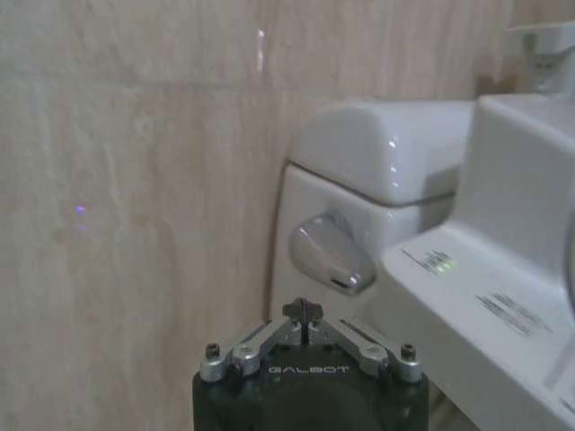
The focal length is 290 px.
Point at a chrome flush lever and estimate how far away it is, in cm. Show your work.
Location: (331, 257)
Endpoints: (307, 274), (354, 240)
Span in pixels = √((354 − 307)² + (274 − 240)²) = 58 px
Physical span ≈ 4.7 cm
Distance from the camera = focal length × physical span / span in pixels = 290 × 4.7 / 58 = 23.5 cm
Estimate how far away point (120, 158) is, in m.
0.270
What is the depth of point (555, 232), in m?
0.173
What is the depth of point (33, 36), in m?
0.224
